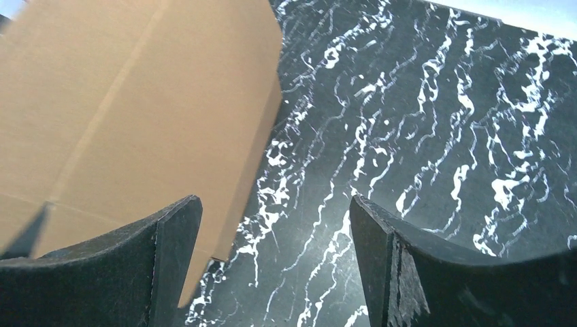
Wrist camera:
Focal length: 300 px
### Which of pixel (194, 31) and pixel (297, 81) is at the front, depth-wise?
pixel (194, 31)

### Is the camera closer to pixel (171, 31) than to pixel (353, 26)? (Y/N)
Y

### Pixel (270, 114) and pixel (397, 284): which one is nearer to the camera?
pixel (397, 284)

### From where this photo was taken, how far away is pixel (331, 249) in mm?
373

